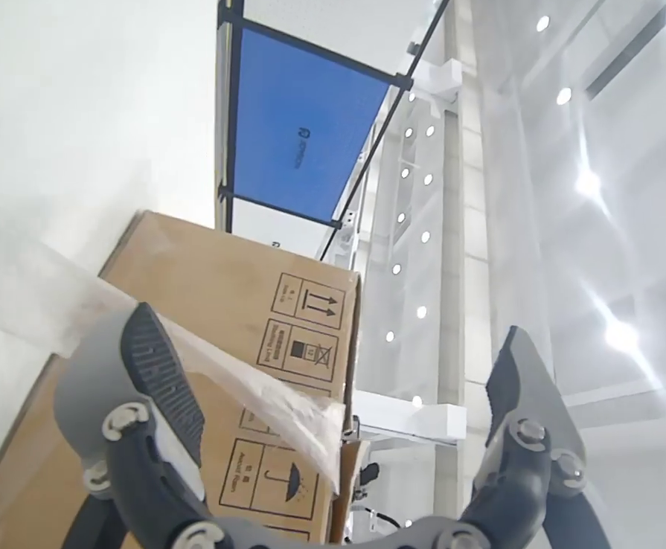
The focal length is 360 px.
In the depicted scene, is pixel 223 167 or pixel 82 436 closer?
pixel 82 436

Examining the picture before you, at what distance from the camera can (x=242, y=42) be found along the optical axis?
2230 mm

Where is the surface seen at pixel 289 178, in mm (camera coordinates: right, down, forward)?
(-365, -800, 3083)

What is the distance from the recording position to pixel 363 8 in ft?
6.48

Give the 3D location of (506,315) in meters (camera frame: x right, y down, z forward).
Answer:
(4.236, 0.988, 8.573)

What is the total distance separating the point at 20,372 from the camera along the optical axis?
0.16 m

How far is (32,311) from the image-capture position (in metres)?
0.15

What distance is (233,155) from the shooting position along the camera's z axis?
117.20 inches

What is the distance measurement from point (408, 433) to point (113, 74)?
28.357 ft

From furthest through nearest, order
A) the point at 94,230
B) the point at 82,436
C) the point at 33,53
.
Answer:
the point at 94,230, the point at 33,53, the point at 82,436

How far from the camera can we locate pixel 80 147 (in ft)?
0.56

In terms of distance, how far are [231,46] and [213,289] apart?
98.83 inches

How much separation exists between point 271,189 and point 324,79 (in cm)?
110.8

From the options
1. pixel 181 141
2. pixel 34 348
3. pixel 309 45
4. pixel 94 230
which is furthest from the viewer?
pixel 309 45

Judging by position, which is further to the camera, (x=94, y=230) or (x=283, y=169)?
(x=283, y=169)

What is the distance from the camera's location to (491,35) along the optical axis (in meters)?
10.39

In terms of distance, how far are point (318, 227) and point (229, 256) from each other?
330.7cm

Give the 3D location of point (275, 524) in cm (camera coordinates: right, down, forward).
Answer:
(-3.0, 12.8, 16.8)

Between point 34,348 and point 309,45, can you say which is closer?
point 34,348

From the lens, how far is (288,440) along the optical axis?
18.5cm

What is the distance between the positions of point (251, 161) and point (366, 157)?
3.102 feet

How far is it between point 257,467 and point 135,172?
0.20m

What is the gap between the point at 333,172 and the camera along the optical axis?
2.94m
